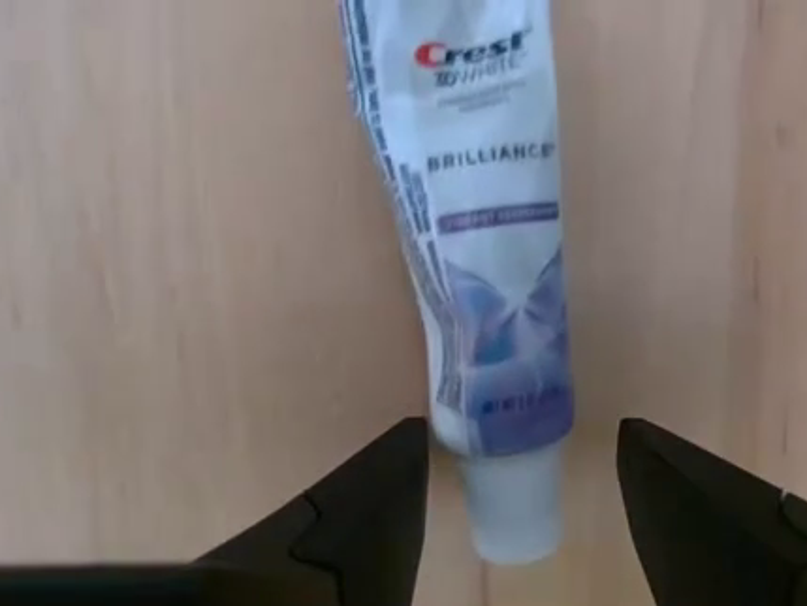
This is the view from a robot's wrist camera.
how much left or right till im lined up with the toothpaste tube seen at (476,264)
Maybe 0.9 centimeters to the left.
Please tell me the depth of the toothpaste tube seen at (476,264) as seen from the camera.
Roughly 8.6 centimeters.
